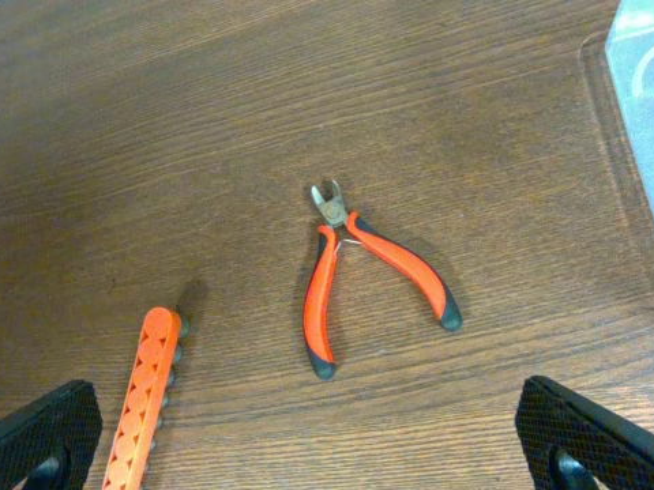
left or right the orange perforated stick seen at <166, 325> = left
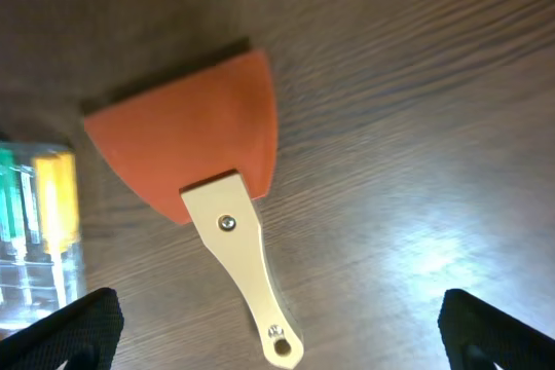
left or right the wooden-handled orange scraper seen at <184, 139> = left
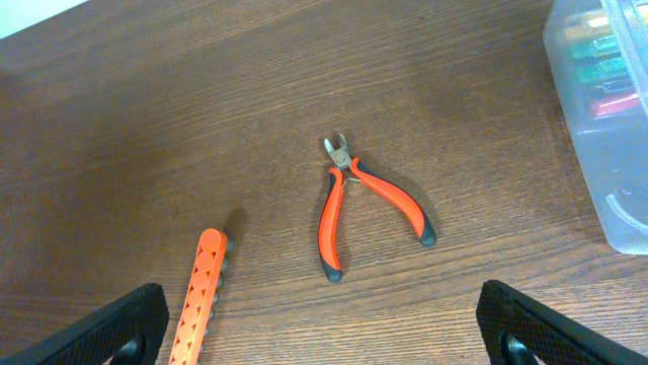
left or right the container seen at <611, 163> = right
